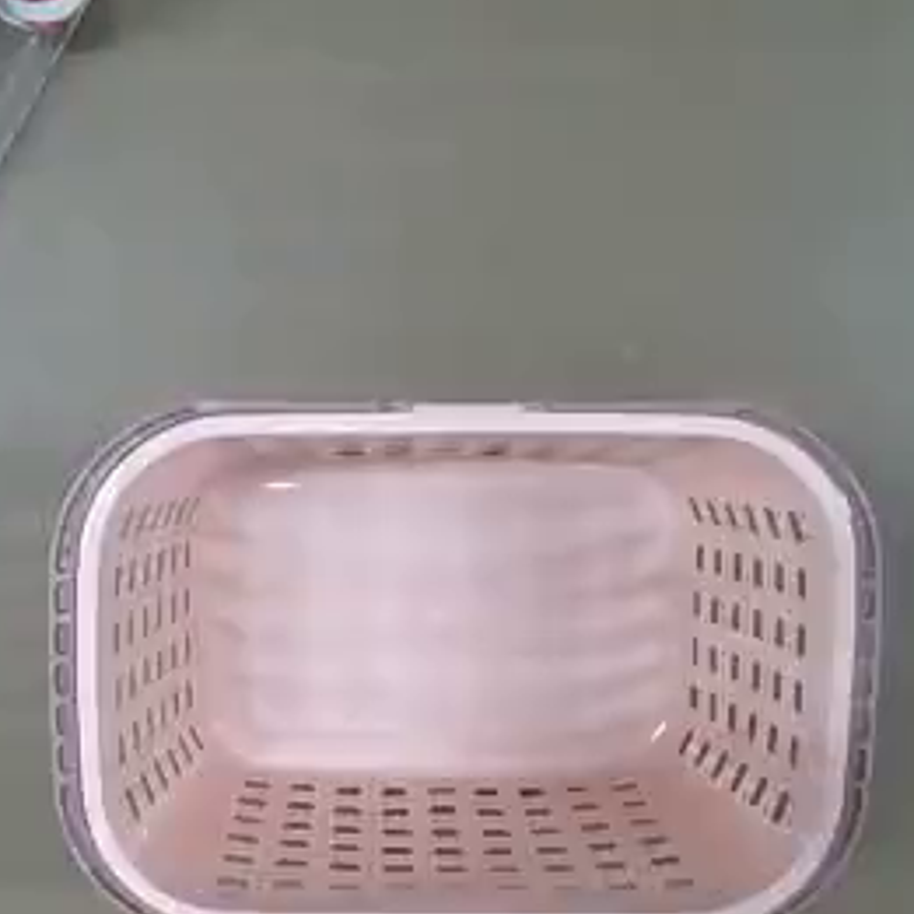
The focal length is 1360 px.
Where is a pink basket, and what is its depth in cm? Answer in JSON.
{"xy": [439, 670], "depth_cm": 66.7}
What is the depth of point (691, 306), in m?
0.647
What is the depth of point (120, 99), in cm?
63.5
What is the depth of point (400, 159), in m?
0.638
